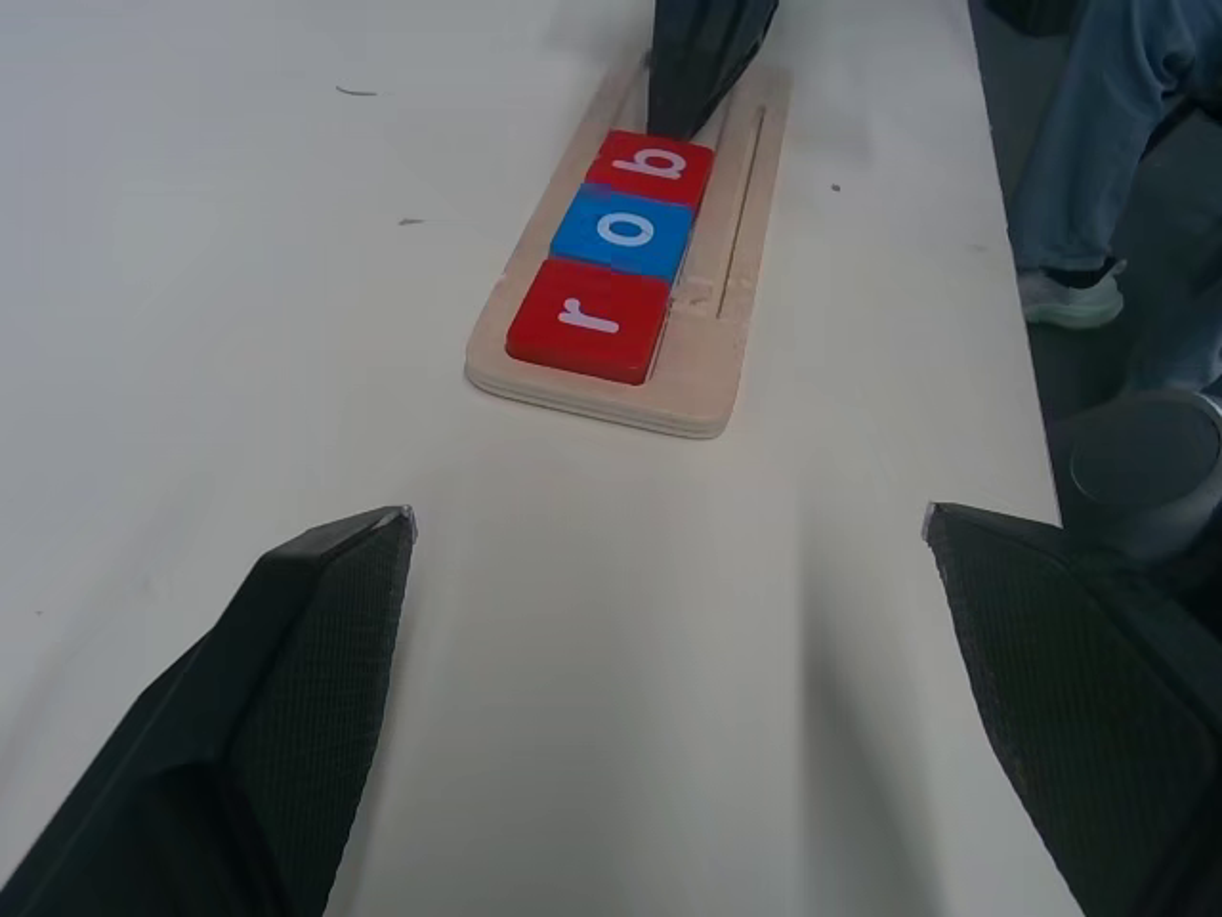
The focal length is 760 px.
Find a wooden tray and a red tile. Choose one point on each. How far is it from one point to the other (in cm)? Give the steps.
Wooden tray: pixel (684, 400), depth: about 17.5 cm
Red tile: pixel (587, 319), depth: about 18.2 cm
Difference across the image: about 3.0 cm
Depth difference = 18.2 - 17.5 = 0.7 cm
Straight-line distance = sqrt(difference across the image^2 + depth difference^2) = sqrt(3.0^2 + 0.7^2) = 3.1 cm
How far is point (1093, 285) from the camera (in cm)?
104.9
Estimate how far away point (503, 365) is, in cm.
17.8
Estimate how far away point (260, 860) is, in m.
0.06
